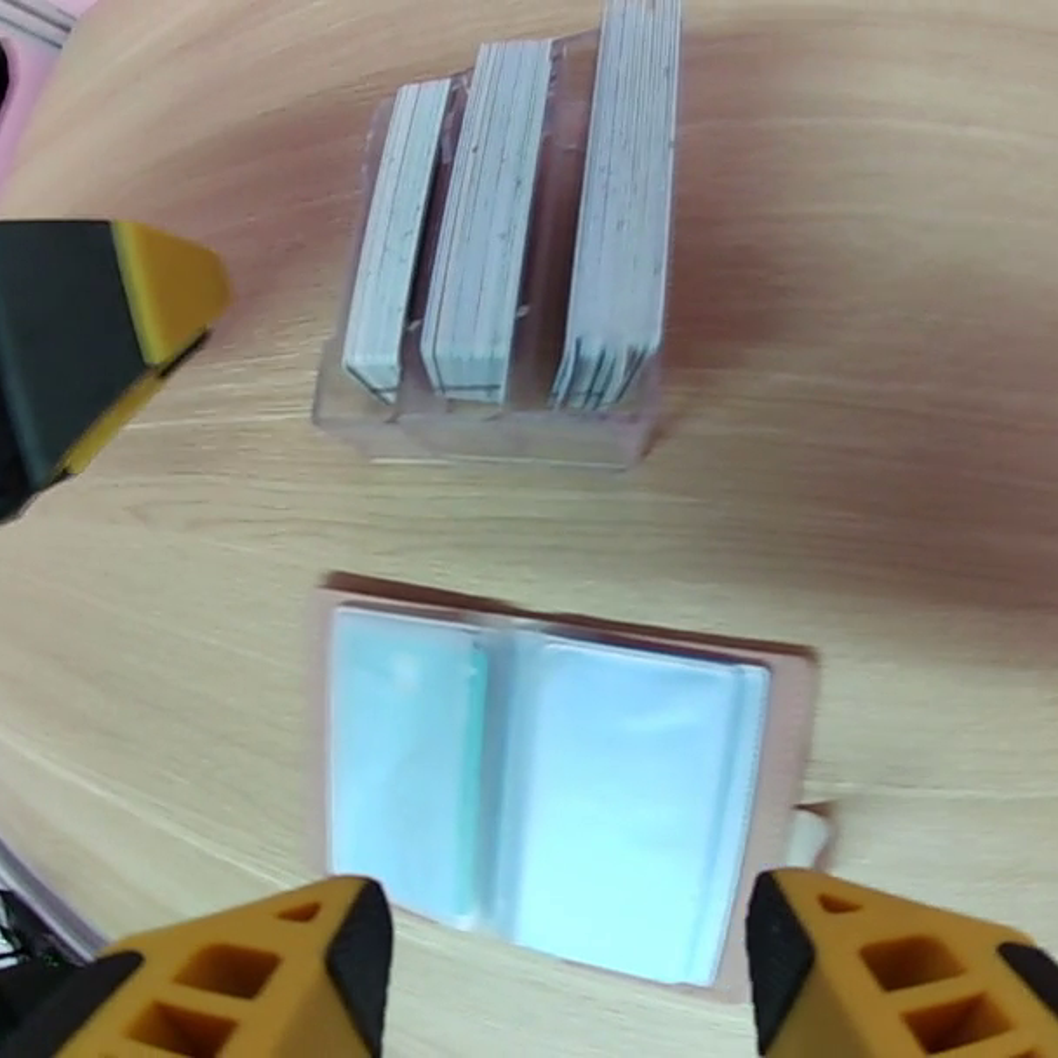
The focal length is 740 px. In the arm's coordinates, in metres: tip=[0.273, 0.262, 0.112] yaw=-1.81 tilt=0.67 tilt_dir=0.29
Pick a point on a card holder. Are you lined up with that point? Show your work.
Card holder: pixel (536, 792)
Where the gripper would land if lowered vertically: (716, 758)
Error right in the picture ≈ -0.051 m
Error up in the picture ≈ -0.013 m
Picture right, in the arm's axes = (cos(yaw), sin(yaw)) = (cos(-1.81), sin(-1.81)) = (-0.237, -0.972)
Picture up, in the arm's axes = (-sin(yaw), cos(yaw)) = (0.972, -0.237)
Move = error right × picture right + error up × picture up = -0.051 × (-0.237, -0.972) + (-0.013) × (0.972, -0.237) = (-0.001, 0.053) m
Goal = tip + move = (0.273, 0.262) + (-0.001, 0.053) = (0.272, 0.315) m
Length of the move = √((-0.001)² + 0.053²) = 0.053 m
Lined up (within 0.02 m)? 0.053 ≥ 0.02, so no
